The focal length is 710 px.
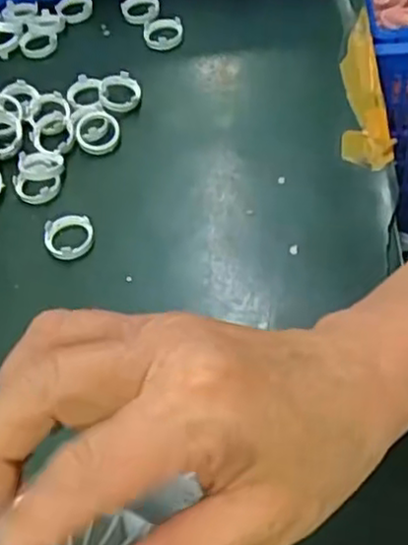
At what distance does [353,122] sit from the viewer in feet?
1.449

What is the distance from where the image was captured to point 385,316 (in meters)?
0.259

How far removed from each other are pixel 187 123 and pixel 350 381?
0.275 metres

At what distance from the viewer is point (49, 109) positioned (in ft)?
1.497

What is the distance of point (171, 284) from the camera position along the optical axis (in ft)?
1.273

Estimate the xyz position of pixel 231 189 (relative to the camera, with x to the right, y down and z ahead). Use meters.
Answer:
(0.016, -0.049, 0.418)

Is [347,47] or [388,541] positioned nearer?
[388,541]

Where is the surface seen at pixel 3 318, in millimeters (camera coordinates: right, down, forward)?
(-110, 25, 389)

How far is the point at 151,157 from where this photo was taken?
1.441ft

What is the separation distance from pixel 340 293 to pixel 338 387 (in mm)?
162

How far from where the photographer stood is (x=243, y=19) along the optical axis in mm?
504

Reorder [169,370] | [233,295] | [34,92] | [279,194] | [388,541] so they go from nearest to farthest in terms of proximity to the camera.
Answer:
1. [169,370]
2. [388,541]
3. [233,295]
4. [279,194]
5. [34,92]

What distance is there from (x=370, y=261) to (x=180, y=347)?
20.2cm

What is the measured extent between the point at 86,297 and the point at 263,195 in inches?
4.65

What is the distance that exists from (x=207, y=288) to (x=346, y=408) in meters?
0.182

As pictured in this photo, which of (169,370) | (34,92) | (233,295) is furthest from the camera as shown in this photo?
(34,92)

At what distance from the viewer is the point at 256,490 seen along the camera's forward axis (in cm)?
19.9

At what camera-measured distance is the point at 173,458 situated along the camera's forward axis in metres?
0.185

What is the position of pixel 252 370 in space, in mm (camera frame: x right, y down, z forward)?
(14, 27, 198)

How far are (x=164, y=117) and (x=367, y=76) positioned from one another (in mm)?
134

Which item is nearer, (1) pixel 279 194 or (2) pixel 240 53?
(1) pixel 279 194

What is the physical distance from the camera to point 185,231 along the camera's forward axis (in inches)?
15.92
